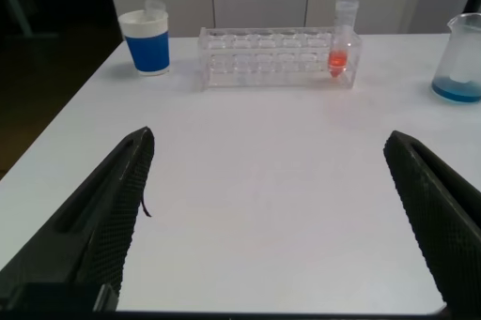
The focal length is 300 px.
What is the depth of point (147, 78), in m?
0.515
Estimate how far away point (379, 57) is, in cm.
56.2
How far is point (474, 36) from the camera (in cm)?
38.5
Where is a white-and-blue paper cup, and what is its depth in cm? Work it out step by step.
Location: (145, 33)
Endpoints: (142, 10), (145, 75)
Size in the image = sqrt((145 - 142)**2 + (75 - 10)**2) = 65 px
Physical size ~ 10.8 cm
Depth = focal length * physical size / size in the image = 300 * 10.8 / 65 = 49.8 cm
